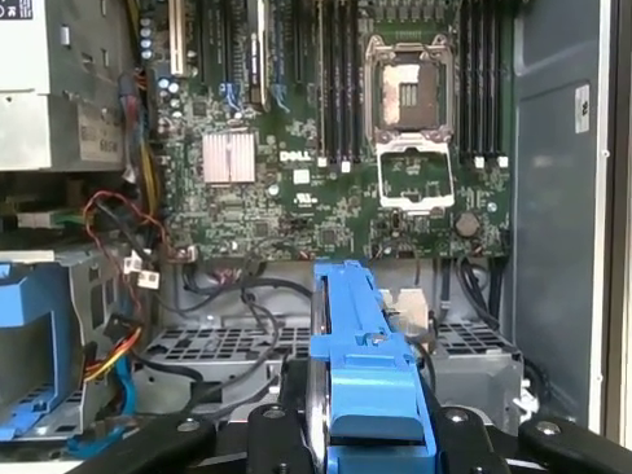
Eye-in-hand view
The motherboard located at (323, 104) sits 44.2 cm from the camera.
As the crow flies, the spot at (380, 376) to the disk located at (367, 380) is 0.3 cm.
The straight-line distance between the spot at (179, 60) and the motherboard located at (323, 104) is 12.6 cm.
